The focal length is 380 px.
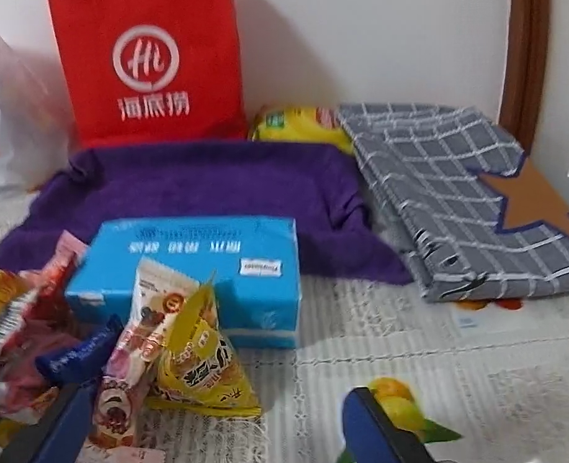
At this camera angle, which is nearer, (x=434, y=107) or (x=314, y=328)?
(x=314, y=328)

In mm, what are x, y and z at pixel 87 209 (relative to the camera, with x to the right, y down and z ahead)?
(-226, -32, 404)

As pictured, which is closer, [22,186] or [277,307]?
[277,307]

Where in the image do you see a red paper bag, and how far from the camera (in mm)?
[149, 65], 421 mm

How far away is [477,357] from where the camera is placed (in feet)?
0.839

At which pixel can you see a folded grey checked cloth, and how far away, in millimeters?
(463, 202), 395 millimeters

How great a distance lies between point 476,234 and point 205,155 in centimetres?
33.2

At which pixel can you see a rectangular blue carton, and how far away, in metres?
(190, 270), 0.237 metres

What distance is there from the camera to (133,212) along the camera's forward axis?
399mm

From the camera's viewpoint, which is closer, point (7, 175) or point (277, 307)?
point (277, 307)

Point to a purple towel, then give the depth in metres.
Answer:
(208, 189), 0.439 metres

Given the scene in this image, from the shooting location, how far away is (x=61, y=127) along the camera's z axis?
1.532 feet

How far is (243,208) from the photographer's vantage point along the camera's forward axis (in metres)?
0.406

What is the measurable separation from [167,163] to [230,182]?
0.097 meters

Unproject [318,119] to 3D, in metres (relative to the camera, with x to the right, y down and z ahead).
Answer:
(0.051, -0.158, 0.524)

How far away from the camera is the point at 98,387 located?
0.189 meters

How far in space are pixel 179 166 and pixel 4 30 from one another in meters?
0.405

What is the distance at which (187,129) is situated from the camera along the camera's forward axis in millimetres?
470

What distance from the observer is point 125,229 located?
0.271 m

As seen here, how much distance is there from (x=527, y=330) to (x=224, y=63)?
16.64 inches

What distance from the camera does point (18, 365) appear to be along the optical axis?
17.1 centimetres
